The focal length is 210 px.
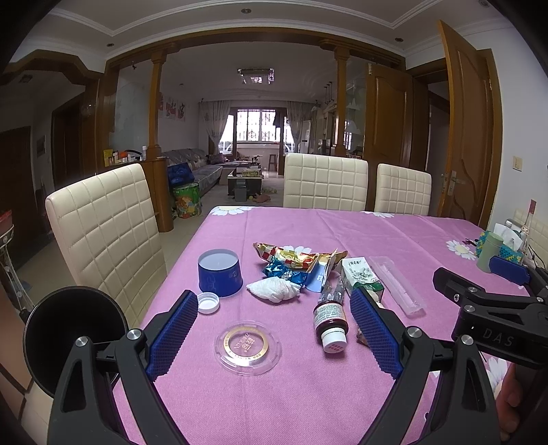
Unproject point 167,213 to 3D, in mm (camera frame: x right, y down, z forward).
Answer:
(-1260, -226, 2250)

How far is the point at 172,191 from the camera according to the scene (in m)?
2.563

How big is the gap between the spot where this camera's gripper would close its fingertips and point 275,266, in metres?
0.239

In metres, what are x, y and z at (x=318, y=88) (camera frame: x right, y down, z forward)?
(0.997, -3.252, 3.857)

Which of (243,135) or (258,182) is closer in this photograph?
(258,182)

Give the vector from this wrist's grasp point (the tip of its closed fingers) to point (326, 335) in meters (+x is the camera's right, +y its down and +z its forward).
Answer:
(0.065, 0.092, 0.103)

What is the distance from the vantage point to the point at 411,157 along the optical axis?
73.69 inches

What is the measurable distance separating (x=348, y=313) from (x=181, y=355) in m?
0.256

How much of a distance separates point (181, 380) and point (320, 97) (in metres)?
5.746

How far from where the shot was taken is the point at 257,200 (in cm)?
338.7

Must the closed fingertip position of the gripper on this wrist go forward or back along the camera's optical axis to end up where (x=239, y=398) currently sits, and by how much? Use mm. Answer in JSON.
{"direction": "forward", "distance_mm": 45}

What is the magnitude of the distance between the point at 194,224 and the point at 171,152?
83.39 inches

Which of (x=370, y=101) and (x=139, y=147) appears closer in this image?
(x=370, y=101)

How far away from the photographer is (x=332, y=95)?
11.404 ft

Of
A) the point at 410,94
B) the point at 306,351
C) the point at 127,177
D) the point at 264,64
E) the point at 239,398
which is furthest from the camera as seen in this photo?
the point at 264,64

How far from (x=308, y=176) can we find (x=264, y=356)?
0.800 metres

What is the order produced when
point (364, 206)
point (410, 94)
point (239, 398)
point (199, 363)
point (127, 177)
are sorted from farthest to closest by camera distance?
point (410, 94) → point (364, 206) → point (127, 177) → point (199, 363) → point (239, 398)

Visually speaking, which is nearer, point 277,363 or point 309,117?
point 277,363

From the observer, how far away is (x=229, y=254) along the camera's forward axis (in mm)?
363

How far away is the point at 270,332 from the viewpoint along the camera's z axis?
0.271 meters

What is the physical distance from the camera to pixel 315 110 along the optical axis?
4590 mm

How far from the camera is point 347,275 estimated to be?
0.349 meters

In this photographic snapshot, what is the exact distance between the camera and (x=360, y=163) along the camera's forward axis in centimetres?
88.2

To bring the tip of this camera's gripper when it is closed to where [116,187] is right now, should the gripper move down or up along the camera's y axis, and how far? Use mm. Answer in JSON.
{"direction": "up", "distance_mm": 164}

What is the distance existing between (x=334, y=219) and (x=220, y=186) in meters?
3.804

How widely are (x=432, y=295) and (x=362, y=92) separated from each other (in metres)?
2.265

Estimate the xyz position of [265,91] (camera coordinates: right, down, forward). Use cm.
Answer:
(-21.6, -347.9, 435.4)
